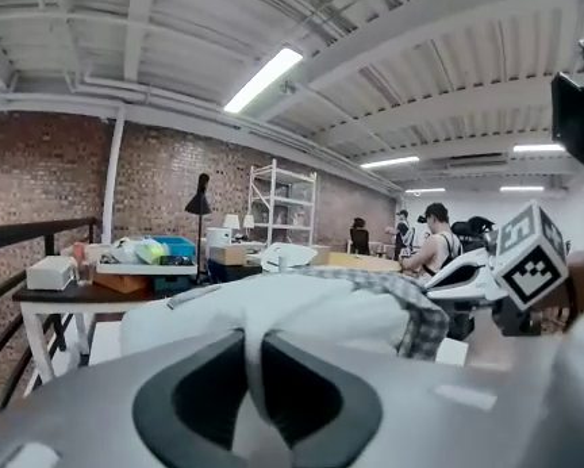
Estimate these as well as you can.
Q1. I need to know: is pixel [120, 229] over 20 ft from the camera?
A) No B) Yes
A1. A) No

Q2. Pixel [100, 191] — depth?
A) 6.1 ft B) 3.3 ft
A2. A) 6.1 ft

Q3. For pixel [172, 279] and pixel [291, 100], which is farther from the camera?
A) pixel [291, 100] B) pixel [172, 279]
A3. A) pixel [291, 100]

